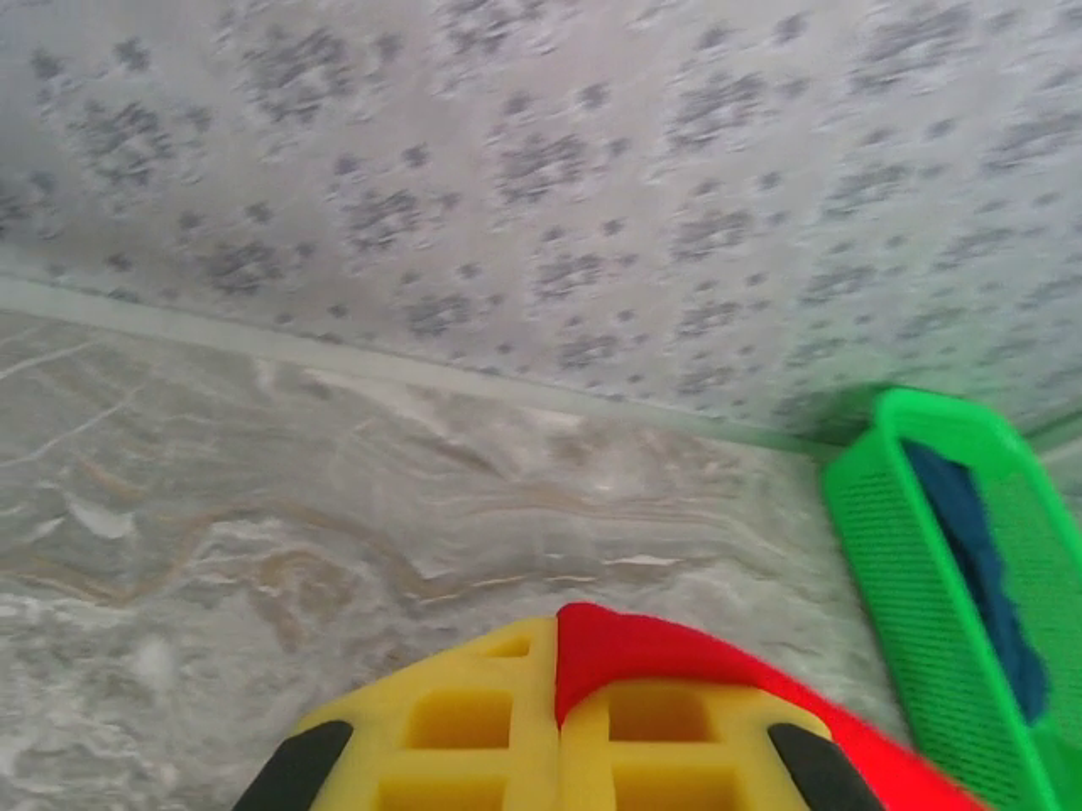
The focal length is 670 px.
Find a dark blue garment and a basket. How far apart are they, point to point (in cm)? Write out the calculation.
Dark blue garment: pixel (949, 485), depth ~ 57.2 cm
Basket: pixel (967, 722), depth ~ 46.4 cm
Offset across the image ~ 16.3 cm
Depth offset = 57.2 - 46.4 = 10.8 cm
Straight-line distance = sqrt(offset across the image**2 + depth offset**2) = sqrt(16.3**2 + 10.8**2) = 19.6 cm
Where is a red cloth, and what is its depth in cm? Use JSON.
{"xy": [606, 646], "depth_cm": 8.0}
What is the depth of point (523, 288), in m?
0.408
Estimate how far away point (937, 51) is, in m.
0.297
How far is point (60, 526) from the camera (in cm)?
29.3
